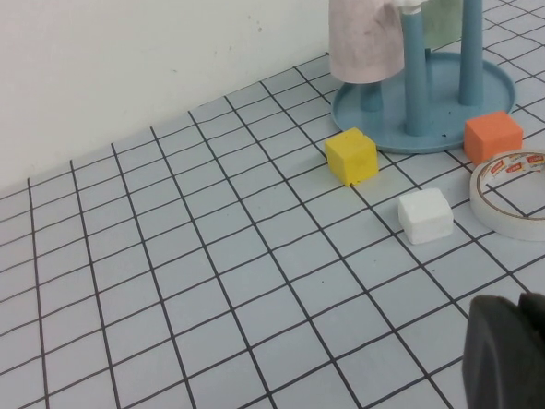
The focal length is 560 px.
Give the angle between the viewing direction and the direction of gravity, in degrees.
51 degrees
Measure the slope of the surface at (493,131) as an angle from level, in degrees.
3 degrees
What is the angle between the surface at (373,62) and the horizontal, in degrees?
88 degrees
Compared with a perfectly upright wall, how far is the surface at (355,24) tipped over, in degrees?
3 degrees
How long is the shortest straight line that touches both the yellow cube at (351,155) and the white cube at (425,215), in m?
0.067 metres
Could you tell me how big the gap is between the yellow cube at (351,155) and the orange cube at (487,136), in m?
0.078 metres
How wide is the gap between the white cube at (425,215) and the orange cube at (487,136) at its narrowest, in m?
0.064 metres
